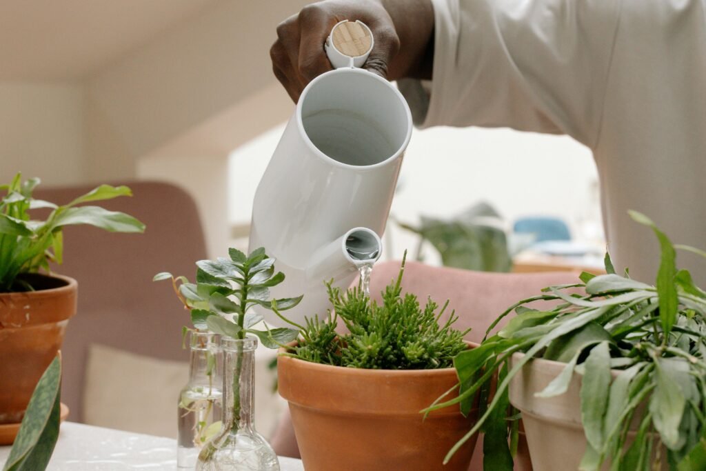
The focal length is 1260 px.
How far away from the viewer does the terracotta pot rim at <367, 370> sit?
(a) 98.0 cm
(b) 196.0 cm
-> a
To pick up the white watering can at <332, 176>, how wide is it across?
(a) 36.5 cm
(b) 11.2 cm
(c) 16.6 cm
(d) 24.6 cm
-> b
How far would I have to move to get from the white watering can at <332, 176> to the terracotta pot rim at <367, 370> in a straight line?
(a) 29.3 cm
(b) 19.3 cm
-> b
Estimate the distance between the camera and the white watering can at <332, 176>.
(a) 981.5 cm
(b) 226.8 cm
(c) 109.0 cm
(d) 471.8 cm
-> c
